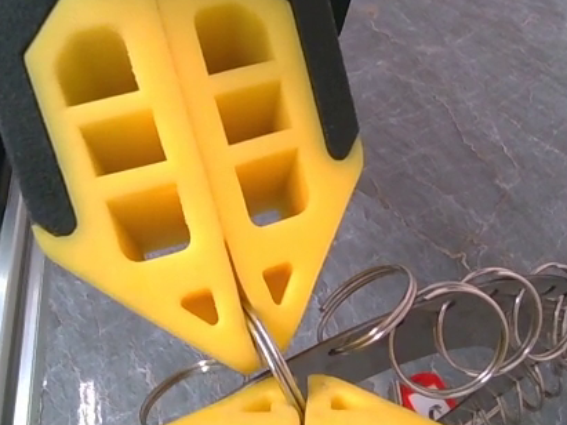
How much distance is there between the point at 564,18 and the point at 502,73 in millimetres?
107

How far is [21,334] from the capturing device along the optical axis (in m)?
0.307

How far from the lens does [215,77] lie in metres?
0.083

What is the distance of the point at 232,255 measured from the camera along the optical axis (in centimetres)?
8.5

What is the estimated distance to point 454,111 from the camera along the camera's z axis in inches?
15.58

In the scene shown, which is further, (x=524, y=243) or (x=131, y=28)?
(x=524, y=243)

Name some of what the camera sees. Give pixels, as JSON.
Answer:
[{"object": "thin silvery wire keyring", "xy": [276, 358]}, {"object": "small red-tagged keys", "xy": [422, 402]}]

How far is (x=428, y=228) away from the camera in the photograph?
0.331m

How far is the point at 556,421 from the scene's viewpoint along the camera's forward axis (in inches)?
10.01

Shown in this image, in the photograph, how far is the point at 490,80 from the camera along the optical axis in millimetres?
415

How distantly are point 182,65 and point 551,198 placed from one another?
1.041ft

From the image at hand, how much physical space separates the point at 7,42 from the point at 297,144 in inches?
1.75

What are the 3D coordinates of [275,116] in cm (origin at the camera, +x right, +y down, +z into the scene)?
(-0.1, -1.6, 9.1)

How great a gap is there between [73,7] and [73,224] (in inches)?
1.25

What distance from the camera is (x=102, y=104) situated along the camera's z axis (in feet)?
0.263

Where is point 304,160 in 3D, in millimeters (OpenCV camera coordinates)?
(3, -8, 86)

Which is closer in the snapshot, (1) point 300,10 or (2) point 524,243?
(1) point 300,10
